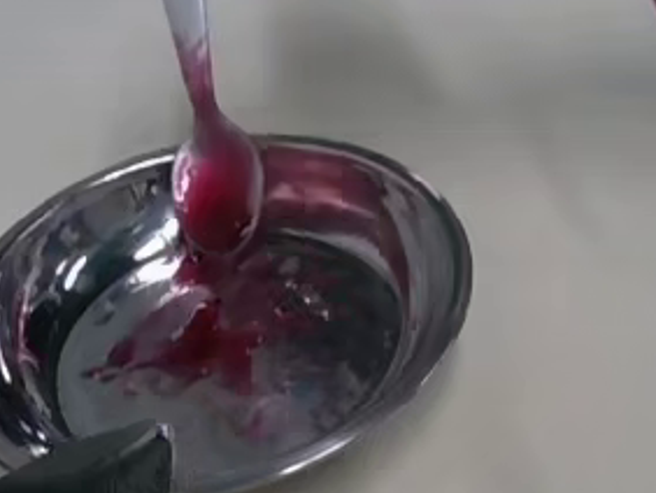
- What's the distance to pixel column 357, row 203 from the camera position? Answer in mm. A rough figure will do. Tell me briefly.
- 279 millimeters, roughly.
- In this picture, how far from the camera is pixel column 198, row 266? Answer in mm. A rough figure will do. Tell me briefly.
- That's 283 millimeters.
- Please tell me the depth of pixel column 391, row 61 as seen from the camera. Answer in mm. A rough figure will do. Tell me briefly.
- Somewhere near 381 millimeters.
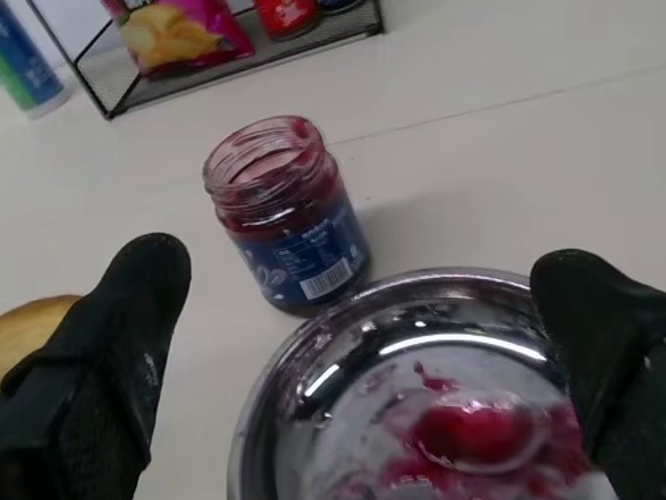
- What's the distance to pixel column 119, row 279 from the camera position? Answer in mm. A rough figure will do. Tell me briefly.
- 84 millimeters, roughly.
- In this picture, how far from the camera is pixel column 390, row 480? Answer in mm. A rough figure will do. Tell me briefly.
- That's 189 millimeters.
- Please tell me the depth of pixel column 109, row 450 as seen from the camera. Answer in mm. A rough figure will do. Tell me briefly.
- Somewhere near 69 millimeters.
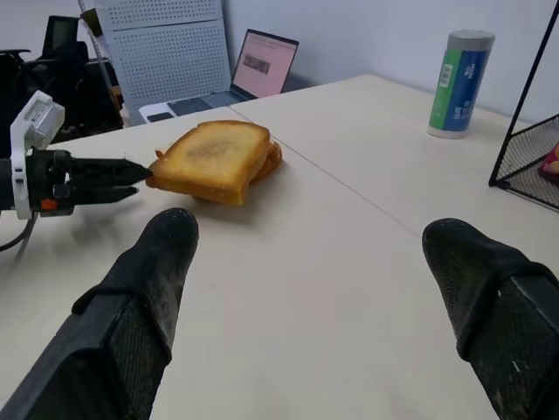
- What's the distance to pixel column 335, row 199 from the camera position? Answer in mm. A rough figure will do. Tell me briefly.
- 420 millimeters, roughly.
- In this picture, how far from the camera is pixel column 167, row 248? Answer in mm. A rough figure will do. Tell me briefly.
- That's 82 millimeters.
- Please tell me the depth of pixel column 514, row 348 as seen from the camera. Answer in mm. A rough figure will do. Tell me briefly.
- Somewhere near 65 millimeters.
